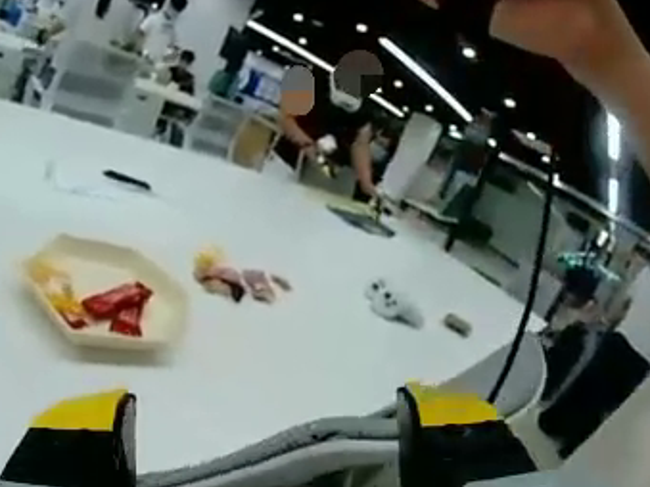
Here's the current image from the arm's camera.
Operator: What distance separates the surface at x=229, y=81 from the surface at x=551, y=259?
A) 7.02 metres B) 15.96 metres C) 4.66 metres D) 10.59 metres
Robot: C)
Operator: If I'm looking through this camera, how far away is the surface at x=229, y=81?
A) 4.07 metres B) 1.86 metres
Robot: A)
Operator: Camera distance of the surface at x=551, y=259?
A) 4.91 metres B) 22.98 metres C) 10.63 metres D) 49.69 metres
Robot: A)
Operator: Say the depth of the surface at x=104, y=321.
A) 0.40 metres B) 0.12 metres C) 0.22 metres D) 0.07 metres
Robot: A)
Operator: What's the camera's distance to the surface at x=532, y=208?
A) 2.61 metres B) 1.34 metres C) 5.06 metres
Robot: C)
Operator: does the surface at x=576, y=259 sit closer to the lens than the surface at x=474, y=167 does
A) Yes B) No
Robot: B)
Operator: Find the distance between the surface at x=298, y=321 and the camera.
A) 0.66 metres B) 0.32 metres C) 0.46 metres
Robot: A)
